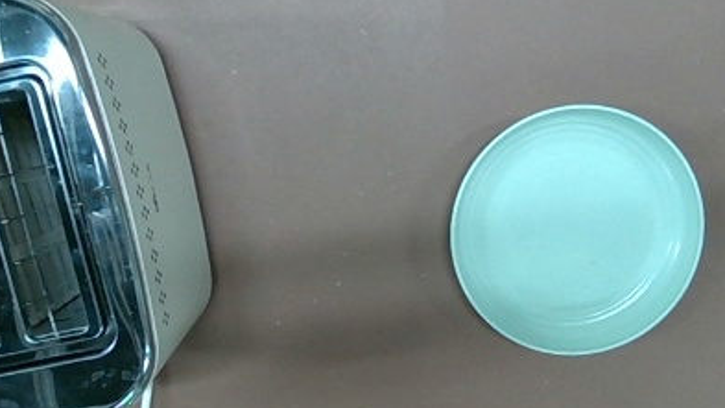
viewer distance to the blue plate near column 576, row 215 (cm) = 57
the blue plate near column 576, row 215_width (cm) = 20
